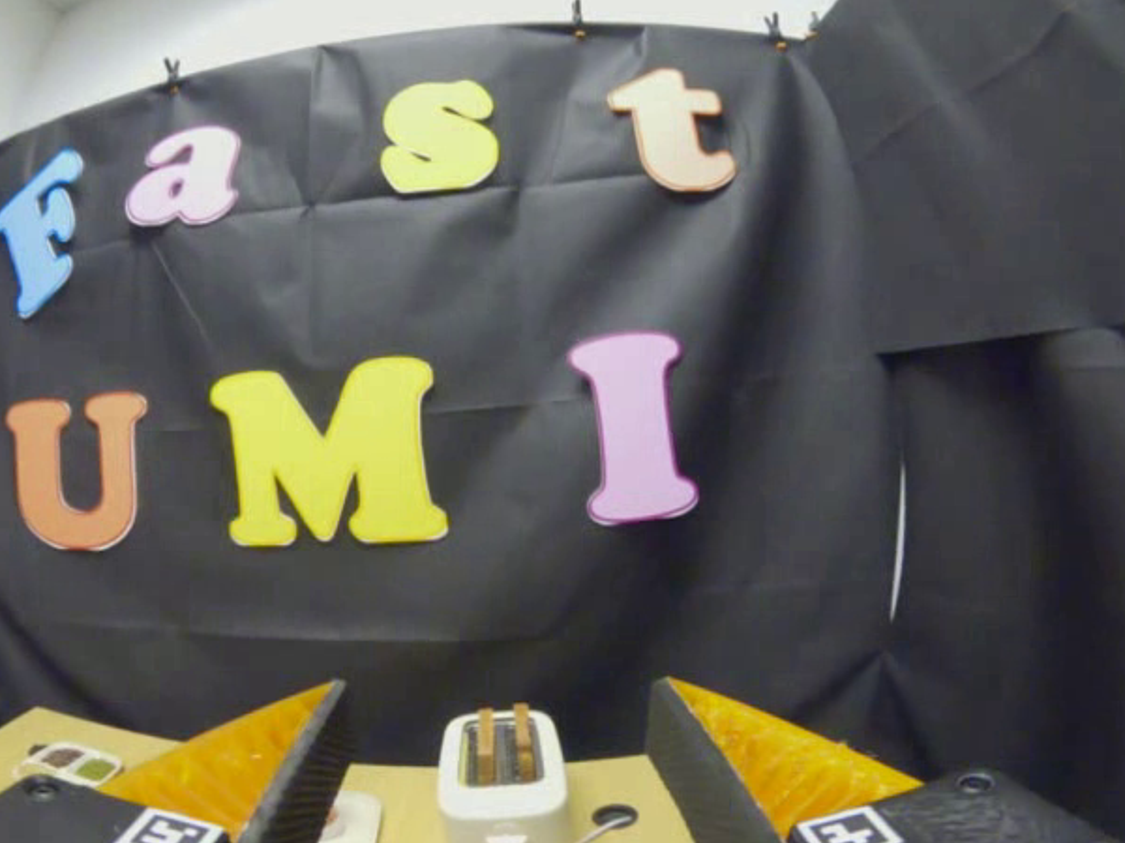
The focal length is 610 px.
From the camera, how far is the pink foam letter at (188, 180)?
86.5 cm.
